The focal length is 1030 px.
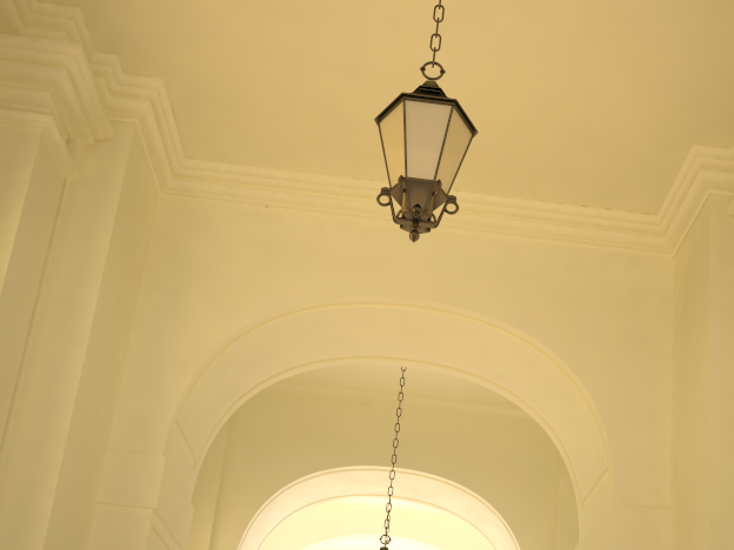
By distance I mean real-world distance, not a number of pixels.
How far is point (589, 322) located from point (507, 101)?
6.55 ft

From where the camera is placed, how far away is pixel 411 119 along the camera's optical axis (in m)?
5.05

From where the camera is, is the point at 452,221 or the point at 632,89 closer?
the point at 632,89

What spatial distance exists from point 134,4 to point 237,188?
6.28 ft

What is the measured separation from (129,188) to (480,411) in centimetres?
622

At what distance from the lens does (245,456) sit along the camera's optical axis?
1280cm

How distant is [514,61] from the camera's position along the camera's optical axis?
25.0 ft

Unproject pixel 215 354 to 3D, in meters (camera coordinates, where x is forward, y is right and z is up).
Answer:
(8.64, -1.24, -0.66)

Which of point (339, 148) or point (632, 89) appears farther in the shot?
point (339, 148)

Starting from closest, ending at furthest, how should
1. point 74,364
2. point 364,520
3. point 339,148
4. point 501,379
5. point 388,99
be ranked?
point 74,364
point 388,99
point 339,148
point 501,379
point 364,520

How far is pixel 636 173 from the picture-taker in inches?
336

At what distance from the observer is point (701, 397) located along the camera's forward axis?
24.7ft

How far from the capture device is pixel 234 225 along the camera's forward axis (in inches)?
359

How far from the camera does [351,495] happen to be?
45.6 ft

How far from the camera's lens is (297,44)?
25.5ft

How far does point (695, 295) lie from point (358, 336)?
305 centimetres

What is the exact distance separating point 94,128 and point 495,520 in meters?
7.18

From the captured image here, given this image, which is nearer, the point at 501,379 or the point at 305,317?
the point at 305,317

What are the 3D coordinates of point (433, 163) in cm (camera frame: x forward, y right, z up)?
(498, 32, 51)

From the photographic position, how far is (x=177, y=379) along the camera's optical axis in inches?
332

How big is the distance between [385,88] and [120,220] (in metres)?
2.21

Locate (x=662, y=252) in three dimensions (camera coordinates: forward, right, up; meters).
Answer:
(9.01, 2.58, 0.21)

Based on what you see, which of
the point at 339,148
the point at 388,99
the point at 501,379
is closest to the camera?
the point at 388,99
